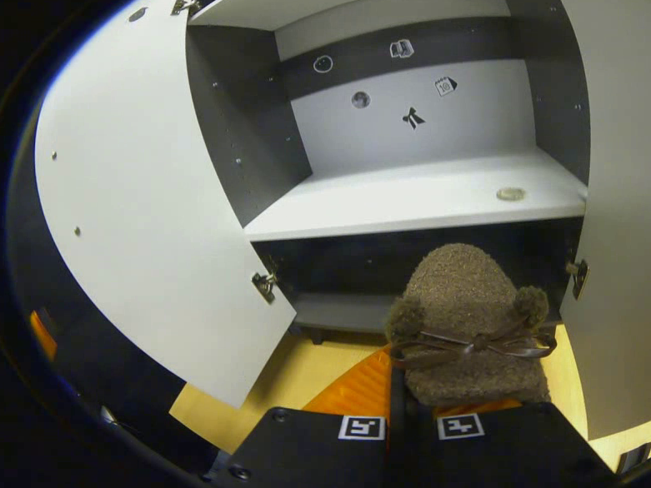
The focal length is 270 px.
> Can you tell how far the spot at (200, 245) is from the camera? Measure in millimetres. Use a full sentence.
The distance between the lens and the spot at (200, 245) is 333 millimetres.
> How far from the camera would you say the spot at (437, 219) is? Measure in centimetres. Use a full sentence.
In camera coordinates, the spot at (437, 219) has a depth of 27.9 centimetres.
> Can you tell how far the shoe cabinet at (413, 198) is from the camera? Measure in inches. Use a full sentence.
The distance from the camera to the shoe cabinet at (413, 198) is 13.1 inches.
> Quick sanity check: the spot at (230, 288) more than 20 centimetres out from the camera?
yes
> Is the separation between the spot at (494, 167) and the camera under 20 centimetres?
no
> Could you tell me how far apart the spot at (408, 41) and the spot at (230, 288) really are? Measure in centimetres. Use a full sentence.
From the spot at (408, 41) to the spot at (230, 288) it is 57.2 centimetres.
